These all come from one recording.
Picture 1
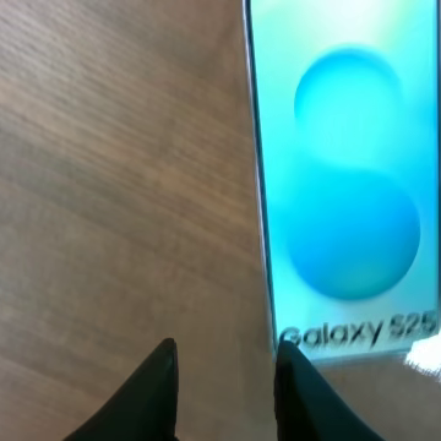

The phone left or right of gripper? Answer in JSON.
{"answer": "right"}
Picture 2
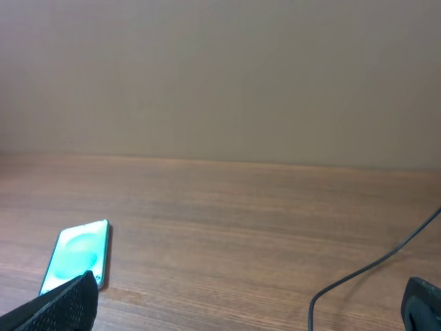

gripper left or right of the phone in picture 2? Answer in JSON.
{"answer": "right"}
